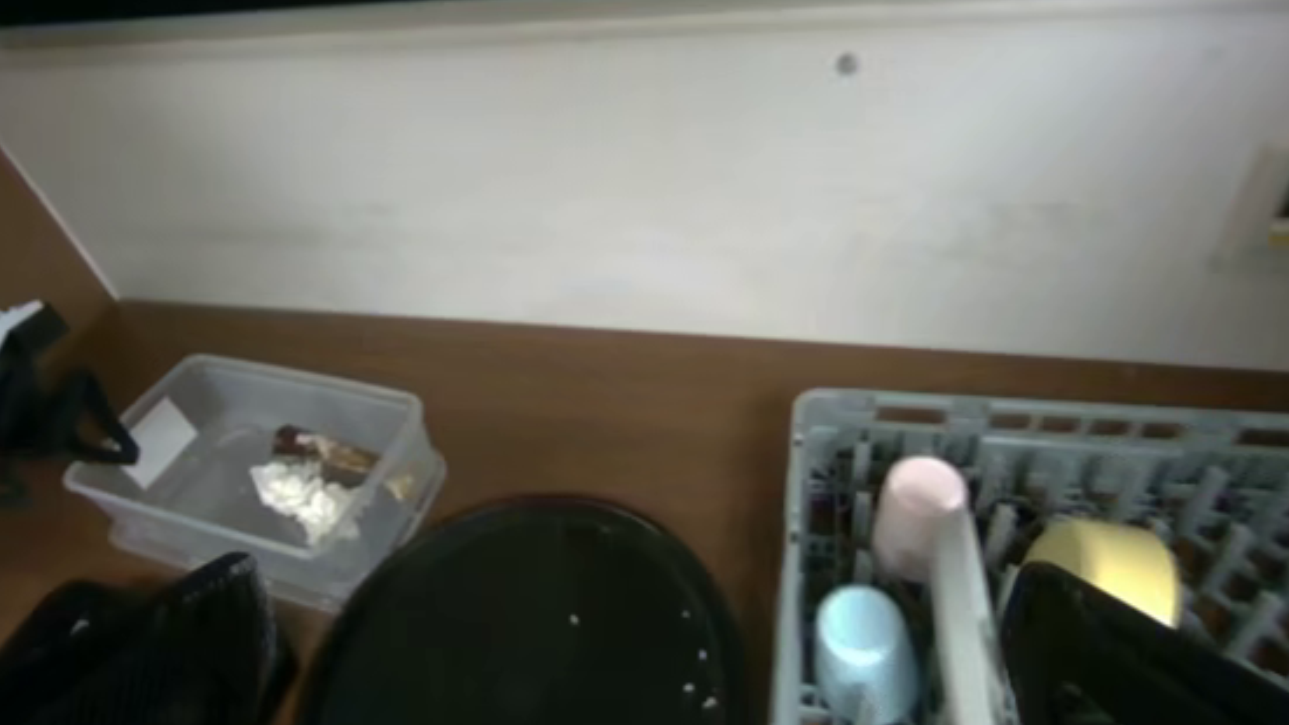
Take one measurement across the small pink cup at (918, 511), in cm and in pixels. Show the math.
Physical size ≈ 10.5 cm
Edge pixels: (896, 577), (936, 459)
Size in the image = √((936 − 896)² + (577 − 459)²) = 125 px
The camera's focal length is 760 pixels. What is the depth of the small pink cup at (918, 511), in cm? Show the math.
Distance from the camera = focal length × physical size / size in the image = 760 × 10.5 / 125 = 63.8 cm
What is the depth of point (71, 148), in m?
0.963
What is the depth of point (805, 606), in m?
0.621
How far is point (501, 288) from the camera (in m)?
0.951
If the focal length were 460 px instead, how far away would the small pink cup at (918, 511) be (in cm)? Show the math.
Distance from the camera = focal length × physical size / size in the image = 460 × 10.5 / 125 = 38.6 cm
